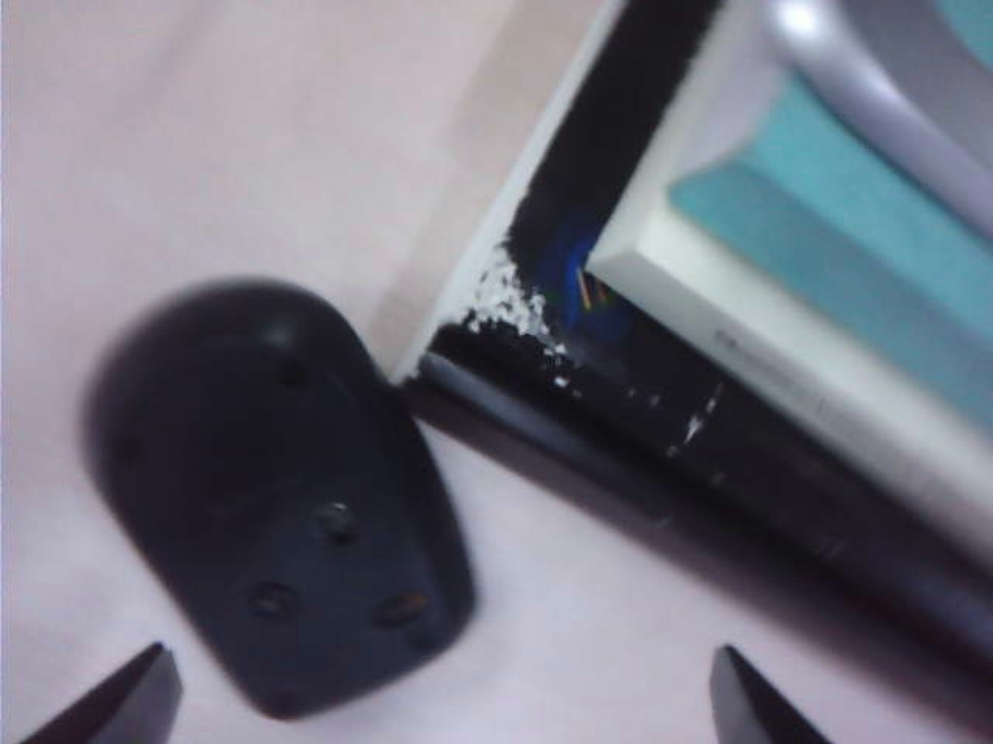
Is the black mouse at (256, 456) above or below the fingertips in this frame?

above

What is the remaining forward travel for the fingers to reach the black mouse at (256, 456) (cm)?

4.2 centimetres

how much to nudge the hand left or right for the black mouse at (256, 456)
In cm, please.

left: 3.8 centimetres

